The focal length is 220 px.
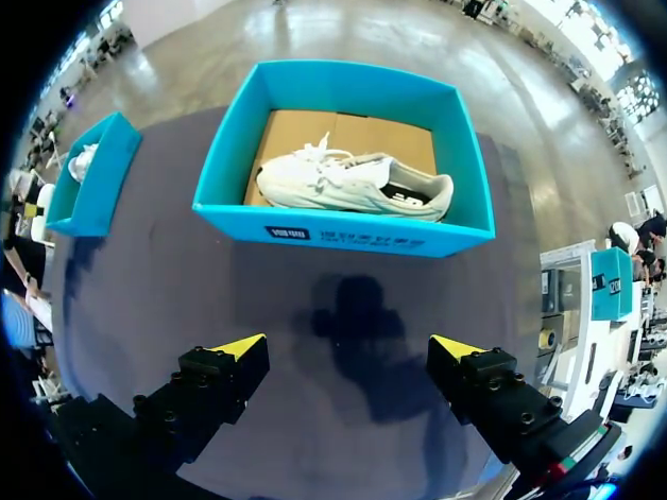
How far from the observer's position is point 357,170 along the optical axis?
0.867 feet

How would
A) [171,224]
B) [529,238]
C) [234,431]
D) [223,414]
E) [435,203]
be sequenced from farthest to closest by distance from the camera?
[529,238] > [171,224] > [234,431] > [435,203] > [223,414]

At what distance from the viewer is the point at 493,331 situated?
13.32 inches

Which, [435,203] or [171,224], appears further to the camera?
[171,224]

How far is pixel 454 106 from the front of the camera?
0.30 metres

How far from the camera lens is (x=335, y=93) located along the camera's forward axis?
0.36 metres

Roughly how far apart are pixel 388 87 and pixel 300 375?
1.715 ft

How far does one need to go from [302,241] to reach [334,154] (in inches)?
5.27

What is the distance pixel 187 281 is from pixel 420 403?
18.55 inches

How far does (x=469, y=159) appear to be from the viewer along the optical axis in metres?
0.28

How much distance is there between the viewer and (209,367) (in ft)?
0.22

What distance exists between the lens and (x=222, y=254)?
0.35 metres

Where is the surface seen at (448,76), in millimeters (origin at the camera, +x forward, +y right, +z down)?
(1047, 764, -1220)

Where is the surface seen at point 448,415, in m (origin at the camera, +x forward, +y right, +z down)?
(0.302, 0.218, 0.322)

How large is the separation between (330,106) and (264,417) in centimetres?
60.4

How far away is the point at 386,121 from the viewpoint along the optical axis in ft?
1.35

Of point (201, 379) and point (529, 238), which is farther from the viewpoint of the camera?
point (529, 238)

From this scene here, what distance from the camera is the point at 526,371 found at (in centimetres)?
32.0

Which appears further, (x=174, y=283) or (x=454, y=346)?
(x=174, y=283)

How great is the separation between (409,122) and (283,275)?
400 millimetres

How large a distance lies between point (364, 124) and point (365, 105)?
4.2 centimetres

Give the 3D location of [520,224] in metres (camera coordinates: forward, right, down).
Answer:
(0.389, 0.439, -0.066)

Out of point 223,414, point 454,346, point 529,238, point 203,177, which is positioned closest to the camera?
point 223,414
